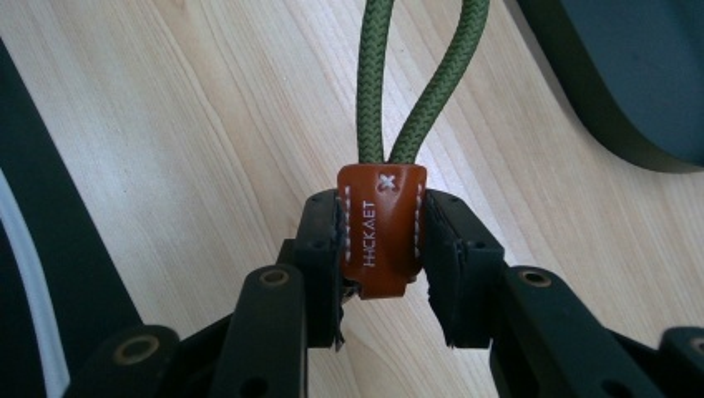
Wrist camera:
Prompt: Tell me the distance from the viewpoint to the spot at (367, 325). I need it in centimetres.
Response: 21.1 centimetres

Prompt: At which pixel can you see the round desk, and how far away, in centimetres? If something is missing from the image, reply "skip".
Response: skip

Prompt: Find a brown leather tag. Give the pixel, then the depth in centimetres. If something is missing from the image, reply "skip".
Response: (381, 228), 9.1 centimetres

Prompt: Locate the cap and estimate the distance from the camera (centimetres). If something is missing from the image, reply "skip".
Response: skip

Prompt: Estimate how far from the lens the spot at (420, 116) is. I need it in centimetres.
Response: 8.8 centimetres

